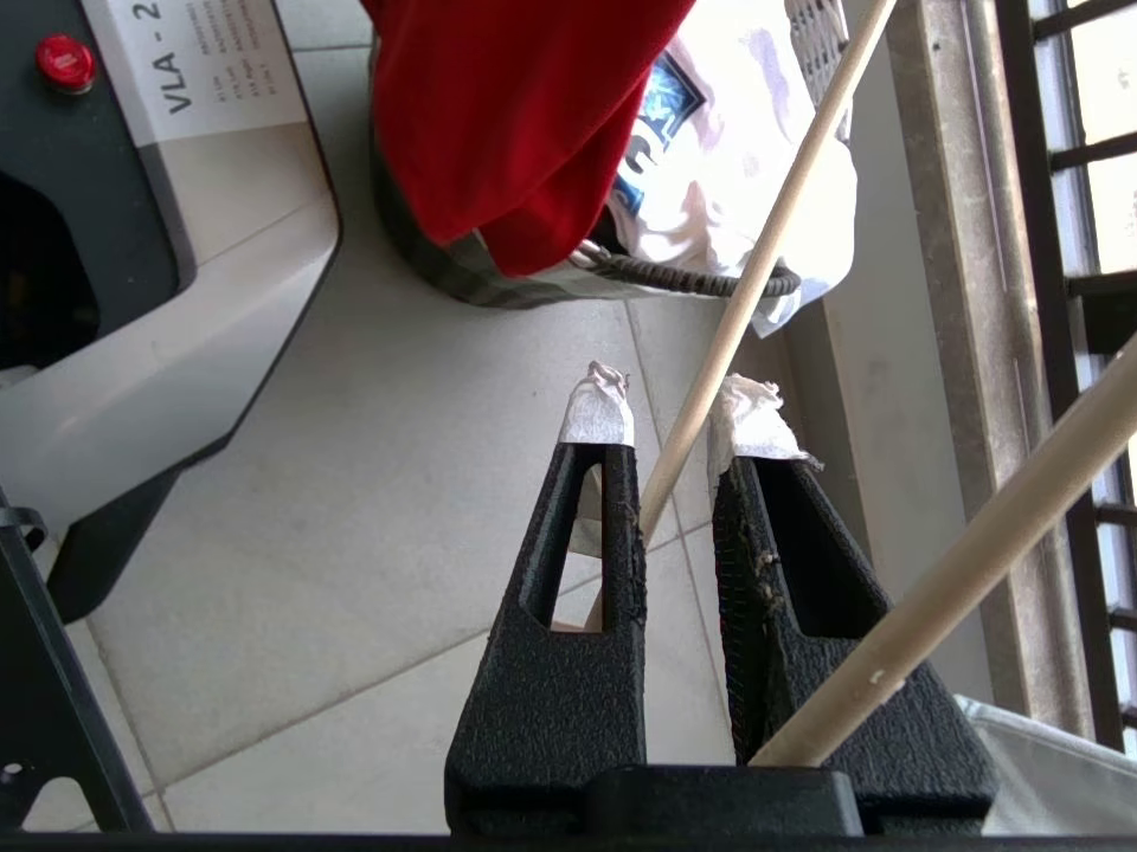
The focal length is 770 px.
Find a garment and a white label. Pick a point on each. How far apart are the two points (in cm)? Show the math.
Garment: pixel (725, 110), depth ≈ 51.8 cm
White label: pixel (204, 55), depth ≈ 44.7 cm
Offset in the image plane ≈ 31.5 cm
Depth offset = 51.8 − 44.7 = 7.1 cm
Distance = √(offset in the image plane² + depth offset²) = √(31.5² + 7.1²) = 32.3 cm
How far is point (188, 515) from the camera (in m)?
0.66
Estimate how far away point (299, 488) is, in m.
0.70
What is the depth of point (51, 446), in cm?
41.7
